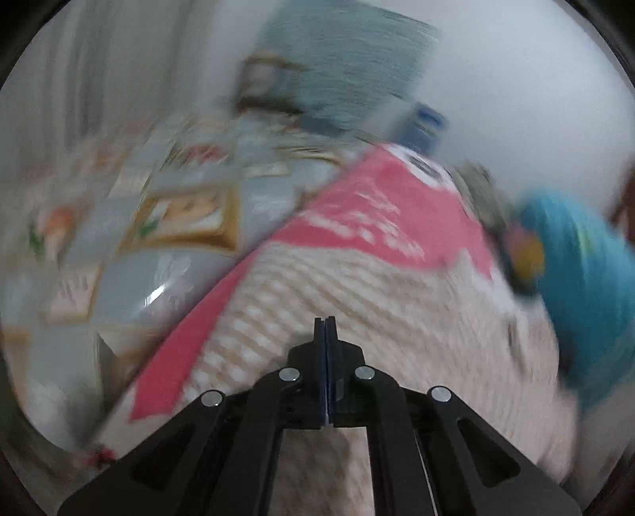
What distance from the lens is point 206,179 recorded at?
0.299 meters

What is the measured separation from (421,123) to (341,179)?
146.6cm

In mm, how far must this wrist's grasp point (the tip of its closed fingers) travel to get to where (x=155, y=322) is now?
114

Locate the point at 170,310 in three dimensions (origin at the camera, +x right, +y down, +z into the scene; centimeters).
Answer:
(-10.6, 3.2, 15.3)

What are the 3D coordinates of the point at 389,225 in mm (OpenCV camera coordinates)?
(86, -48, 272)

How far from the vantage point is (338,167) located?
15.27 inches

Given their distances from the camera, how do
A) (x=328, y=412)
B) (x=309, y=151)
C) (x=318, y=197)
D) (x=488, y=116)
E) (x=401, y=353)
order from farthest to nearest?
(x=488, y=116)
(x=309, y=151)
(x=318, y=197)
(x=401, y=353)
(x=328, y=412)

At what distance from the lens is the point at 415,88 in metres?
1.311

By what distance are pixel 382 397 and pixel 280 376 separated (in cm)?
3.5

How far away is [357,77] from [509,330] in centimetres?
194.5

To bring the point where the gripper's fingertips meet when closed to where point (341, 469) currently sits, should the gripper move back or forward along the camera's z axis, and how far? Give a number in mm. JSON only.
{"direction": "back", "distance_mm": 52}

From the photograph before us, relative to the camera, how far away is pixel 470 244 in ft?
1.121

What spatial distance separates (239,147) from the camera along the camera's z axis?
15.99 inches

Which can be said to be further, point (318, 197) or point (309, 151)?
point (309, 151)

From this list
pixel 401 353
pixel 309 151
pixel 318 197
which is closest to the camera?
pixel 401 353

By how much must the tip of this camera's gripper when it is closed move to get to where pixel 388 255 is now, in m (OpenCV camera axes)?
(0.073, -0.046, 0.102)

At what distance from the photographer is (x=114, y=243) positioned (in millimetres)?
181

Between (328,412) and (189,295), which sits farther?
(189,295)

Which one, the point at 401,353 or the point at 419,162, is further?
the point at 419,162

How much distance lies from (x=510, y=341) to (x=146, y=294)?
0.338 metres

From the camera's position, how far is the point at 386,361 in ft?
0.410

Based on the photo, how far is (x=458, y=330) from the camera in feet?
0.526

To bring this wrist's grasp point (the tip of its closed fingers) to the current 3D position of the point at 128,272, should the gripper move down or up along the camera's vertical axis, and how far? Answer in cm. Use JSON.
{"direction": "up", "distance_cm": 3.0}

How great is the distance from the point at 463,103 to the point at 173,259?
1968mm

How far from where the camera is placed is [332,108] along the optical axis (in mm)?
1615

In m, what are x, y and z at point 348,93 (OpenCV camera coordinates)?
(0.256, -1.330, 1.514)

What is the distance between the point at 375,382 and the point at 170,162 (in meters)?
0.414
